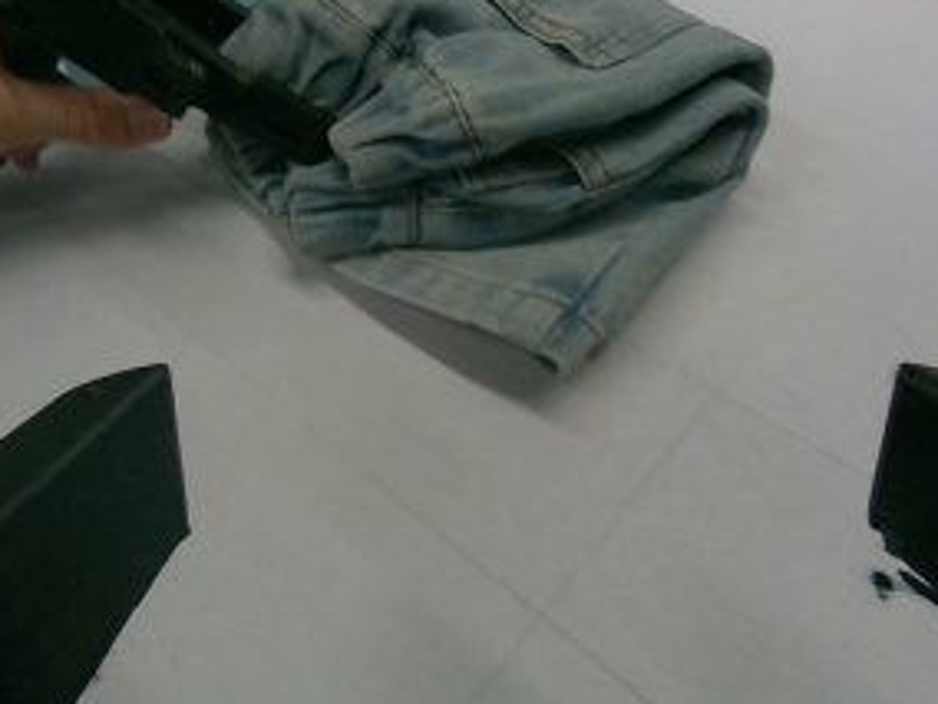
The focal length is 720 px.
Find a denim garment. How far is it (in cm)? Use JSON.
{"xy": [549, 130], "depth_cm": 23.8}
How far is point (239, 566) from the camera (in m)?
0.210
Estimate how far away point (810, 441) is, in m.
0.217
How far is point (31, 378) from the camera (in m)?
0.261
